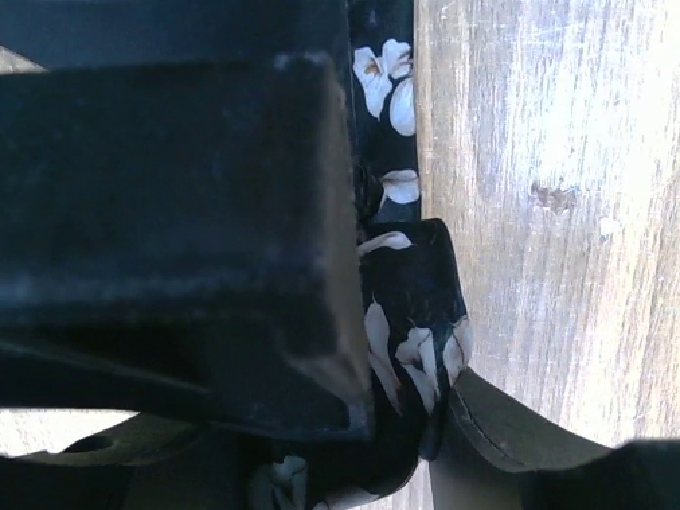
Input: Find the distance between the limp strip at [390, 84] and the spot at [307, 478].
a: 5.8 cm b: 8.7 cm
Output: b
Input: Can you tell how far the limp strip at [390, 84] is from the camera?
a: 6.6 cm b: 12.2 cm
Output: b
Input: checking depth order, the spot at [562, 7] or the spot at [612, 398] nearer the camera?
a: the spot at [562, 7] b: the spot at [612, 398]
Output: a
Input: What's the distance to the spot at [469, 415] from the camera position?
a: 8.5 cm b: 17.4 cm c: 4.2 cm
Output: a
Input: Distance from camera: which is greater, the spot at [497, 109] or the spot at [289, 451]?
a: the spot at [289, 451] b: the spot at [497, 109]
Output: b
Input: Find the distance between the spot at [227, 509] and the camera.
a: 2.2 cm b: 4.3 cm c: 8.3 cm
Output: c
